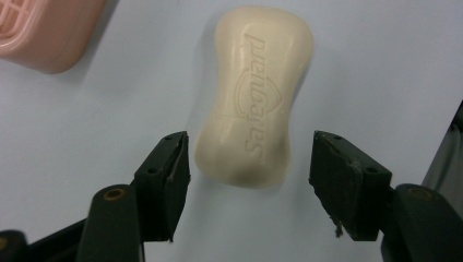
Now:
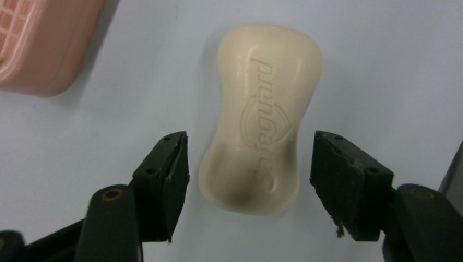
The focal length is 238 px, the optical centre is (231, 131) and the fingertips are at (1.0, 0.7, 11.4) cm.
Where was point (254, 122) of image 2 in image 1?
[247, 94]
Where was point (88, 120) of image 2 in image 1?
[91, 97]
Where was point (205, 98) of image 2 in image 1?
[203, 78]
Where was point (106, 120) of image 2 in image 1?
[108, 97]
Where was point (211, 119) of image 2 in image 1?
[207, 98]
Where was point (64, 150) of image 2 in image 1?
[67, 126]
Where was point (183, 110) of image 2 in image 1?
[182, 90]
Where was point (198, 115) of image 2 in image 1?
[195, 94]
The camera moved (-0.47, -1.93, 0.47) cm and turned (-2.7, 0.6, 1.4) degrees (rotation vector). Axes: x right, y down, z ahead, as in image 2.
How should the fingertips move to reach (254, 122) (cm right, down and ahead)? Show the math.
Same point in image 1: (247, 94)
Lens distortion: small
With the camera's turn undone = (247, 94) rotated by (2.7, -0.6, -1.4) degrees = (244, 82)
Shift in y = 82 − 122 = -40 px
Pixels from centre = 82 − 131 = -49 px
Depth = (focal length × move down − pixels from centre × move ahead) ÷ shift = (238 × (-1.93) − (-49) × 0.47) ÷ (-40) = (-459.34 − (-23.03)) ÷ (-40) = -436.31 ÷ (-40) = 10.9 cm
Right of the camera = (x − centre x) × depth ÷ focal length = (254 − 231) × 10.9 ÷ 238 = 1.1 cm
Down from the camera = (y − centre y) × depth ÷ focal length = (122 − 131) × 10.9 ÷ 238 = -0.4 cm
From the fingertips = (right, down, depth) − fingertips = (1.1, -0.4, 10.9) − (1.0, 0.7, 11.4) = (0.1, -1.1, -0.5) cm
If I closed now, would that point be between the fingertips? maybe
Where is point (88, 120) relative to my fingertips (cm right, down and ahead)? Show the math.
Same point in image 1: (91, 97)
Lens distortion: small
With the camera's turn undone = (91, 97) rotated by (2.7, -0.6, -1.4) degrees = (86, 89)
Shift in y = 89 − 120 = -31 px
Pixels from centre = 89 − 131 = -42 px
Depth = (focal length × move down − pixels from centre × move ahead) ÷ shift = (238 × (-1.93) − (-42) × 0.47) ÷ (-31) = (-459.34 − (-19.74)) ÷ (-31) = -439.6 ÷ (-31) = 14.2 cm
Right of the camera = (x − centre x) × depth ÷ focal length = (88 − 231) × 14.2 ÷ 238 = -8.5 cm
Down from the camera = (y − centre y) × depth ÷ focal length = (120 − 131) × 14.2 ÷ 238 = -0.7 cm
From the fingertips = (right, down, depth) − fingertips = (-8.5, -0.7, 14.2) − (1.0, 0.7, 11.4) = (-9.5, -1.4, 2.8) cm
If I closed now, would that point be between the fingertips? no
